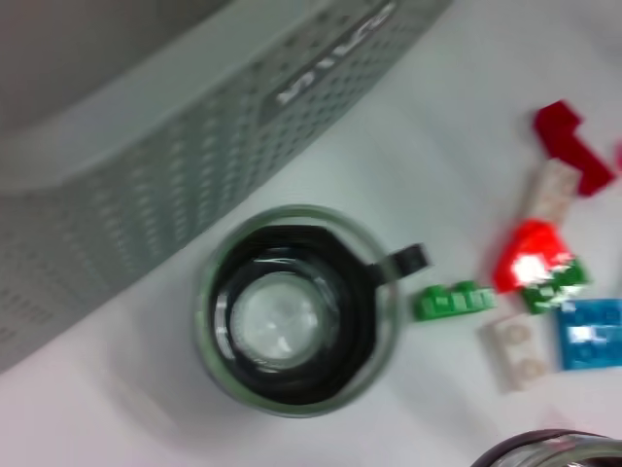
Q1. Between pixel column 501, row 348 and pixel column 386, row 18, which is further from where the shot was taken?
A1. pixel column 501, row 348

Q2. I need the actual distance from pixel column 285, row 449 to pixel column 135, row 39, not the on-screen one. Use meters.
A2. 0.19 metres

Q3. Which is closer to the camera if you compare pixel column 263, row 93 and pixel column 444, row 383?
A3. pixel column 263, row 93

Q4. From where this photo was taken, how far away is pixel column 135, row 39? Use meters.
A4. 0.26 metres

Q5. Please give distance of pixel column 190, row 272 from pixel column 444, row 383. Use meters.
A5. 0.12 metres

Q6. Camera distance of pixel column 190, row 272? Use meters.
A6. 0.25 metres

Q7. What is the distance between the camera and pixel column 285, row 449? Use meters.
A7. 0.24 metres

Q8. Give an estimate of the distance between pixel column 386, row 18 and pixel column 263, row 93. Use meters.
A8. 0.06 metres

